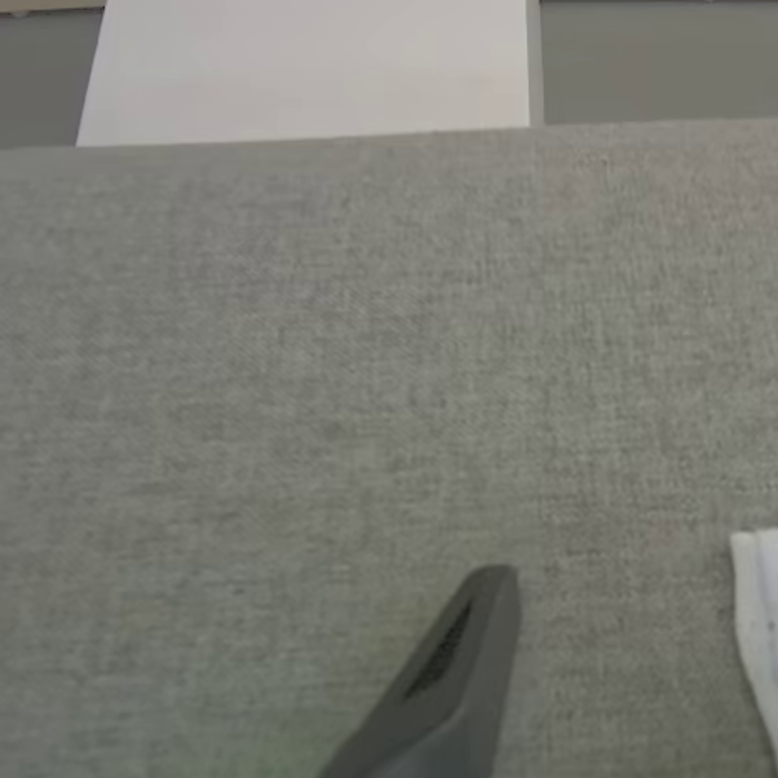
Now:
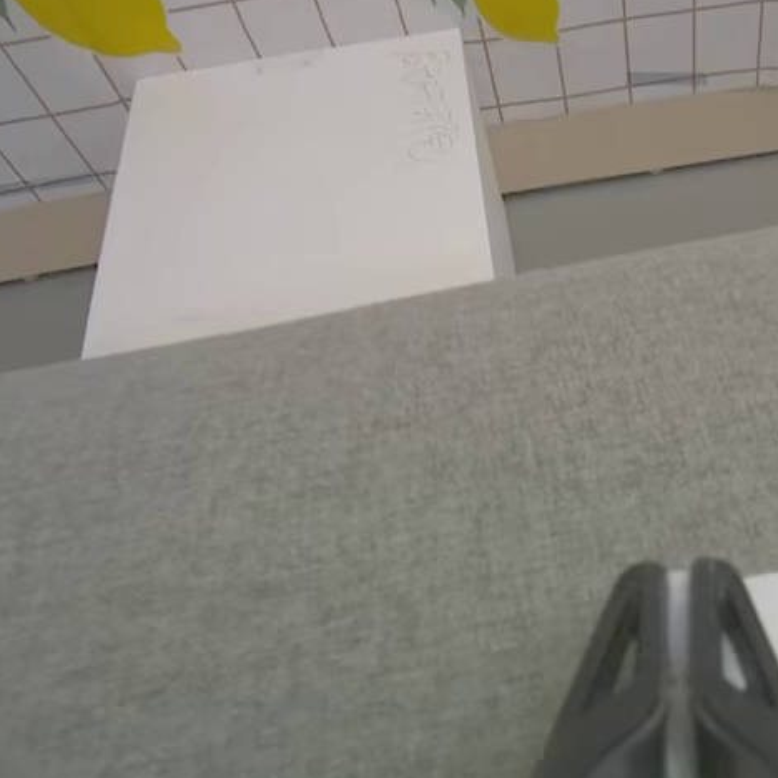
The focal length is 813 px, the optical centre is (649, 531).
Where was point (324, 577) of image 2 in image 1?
[396, 427]
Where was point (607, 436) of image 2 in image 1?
[678, 325]
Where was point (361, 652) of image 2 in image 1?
[430, 505]
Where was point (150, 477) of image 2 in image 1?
[218, 297]
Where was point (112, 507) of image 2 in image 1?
[180, 323]
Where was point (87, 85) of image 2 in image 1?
out of view
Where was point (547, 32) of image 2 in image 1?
out of view
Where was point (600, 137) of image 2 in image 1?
out of view
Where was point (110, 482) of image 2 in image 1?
[176, 296]
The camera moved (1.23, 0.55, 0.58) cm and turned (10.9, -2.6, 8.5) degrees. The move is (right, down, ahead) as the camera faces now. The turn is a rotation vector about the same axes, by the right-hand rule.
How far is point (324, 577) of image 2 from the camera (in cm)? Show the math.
Same point in image 1: (396, 427)
Lens distortion: small
With the camera's turn undone = (396, 427) rotated by (-10.9, 2.6, -8.5) degrees = (435, 617)
Parallax in x = 435 − 324 = 111 px
Pixels from centre = 435 − 649 = -214 px
Depth = (focal length × move right − pixels from centre × move ahead) / parallax = (813 × 1.23 − (-214) × 0.58) / 111 = (999.99 − (-124.12)) / 111 = 1124.11 / 111 = 10.1 cm
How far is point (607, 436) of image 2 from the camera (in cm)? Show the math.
Same point in image 1: (678, 325)
Lens distortion: small
With the camera's turn undone = (678, 325) rotated by (-10.9, 2.6, -8.5) degrees = (695, 478)
Parallax in x = 695 − 607 = 88 px
Pixels from centre = 695 − 649 = 46 px
Depth = (focal length × move right − pixels from centre × move ahead) / parallax = (813 × 1.23 − 46 × 0.58) / 88 = (999.99 − 26.68) / 88 = 973.31 / 88 = 11.1 cm
